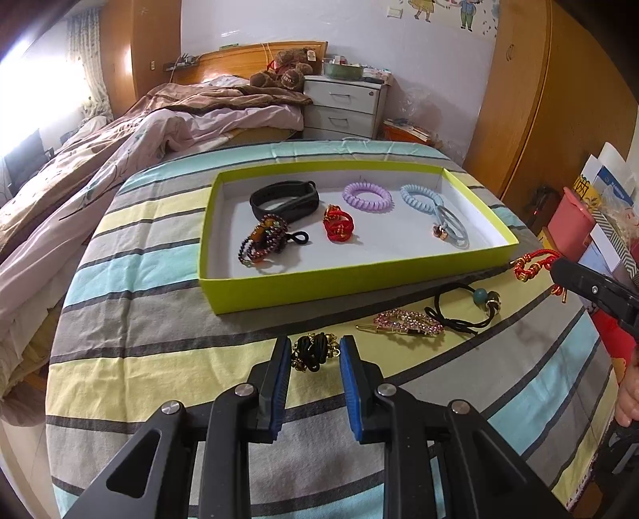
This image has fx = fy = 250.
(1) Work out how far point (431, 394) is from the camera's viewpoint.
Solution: Looks like 12.6cm.
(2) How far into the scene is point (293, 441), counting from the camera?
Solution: About 10.7cm from the camera.
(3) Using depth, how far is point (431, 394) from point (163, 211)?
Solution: About 29.4cm apart.
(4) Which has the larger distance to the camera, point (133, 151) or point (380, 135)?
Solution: point (380, 135)
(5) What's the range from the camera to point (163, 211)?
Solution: 22.4cm, roughly.
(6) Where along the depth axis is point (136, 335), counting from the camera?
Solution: Looks like 13.2cm.
